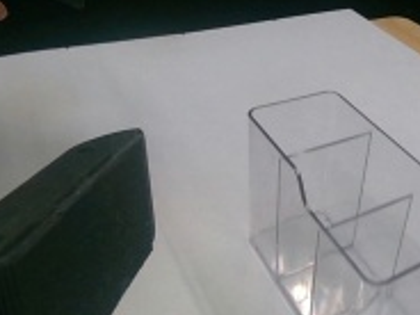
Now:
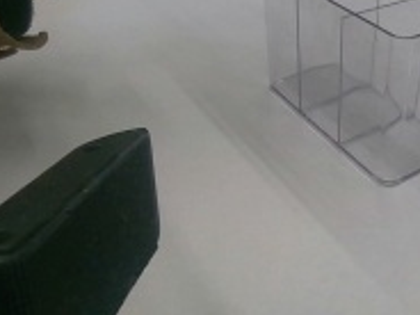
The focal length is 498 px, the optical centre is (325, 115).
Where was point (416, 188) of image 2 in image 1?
out of view
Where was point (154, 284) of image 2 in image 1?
out of view
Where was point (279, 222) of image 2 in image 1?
out of view
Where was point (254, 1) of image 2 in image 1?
[248, 113]
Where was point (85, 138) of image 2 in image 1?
hidden
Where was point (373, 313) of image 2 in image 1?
out of view
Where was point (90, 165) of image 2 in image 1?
on the gripper
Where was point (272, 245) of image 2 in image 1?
out of view
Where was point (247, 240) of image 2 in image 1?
out of view
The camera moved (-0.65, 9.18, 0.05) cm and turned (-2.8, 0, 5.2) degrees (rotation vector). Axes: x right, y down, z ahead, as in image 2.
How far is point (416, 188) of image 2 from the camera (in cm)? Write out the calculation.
Same point in image 1: out of view, so can't triangulate
Depth: about 26.5 cm
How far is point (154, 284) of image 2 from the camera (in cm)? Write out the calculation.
Same point in image 1: out of view, so can't triangulate
Depth: about 20.8 cm
